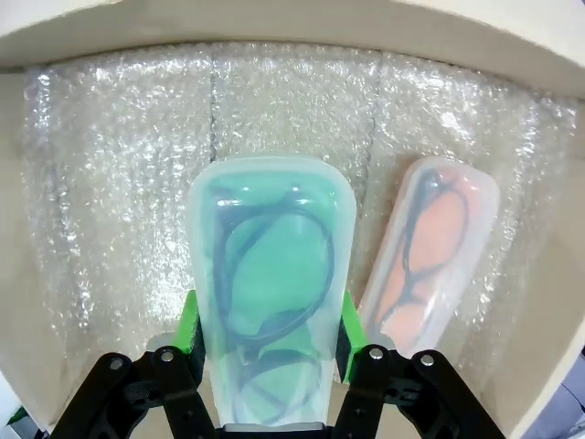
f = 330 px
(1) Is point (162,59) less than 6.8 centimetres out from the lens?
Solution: No.
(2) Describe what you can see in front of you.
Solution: I see a pale container lined with clear bubble wrap, with two translucent cases in it that seem to hold glasses. The green case is between my gripper's fingers, and the pink-orange one lies tilted to the right of it.
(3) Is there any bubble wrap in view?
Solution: Yes, clear bubble wrap lines the container.
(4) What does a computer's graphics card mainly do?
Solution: It mainly processes and produces the images shown on the screen.
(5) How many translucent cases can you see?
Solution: I can see two translucent cases.
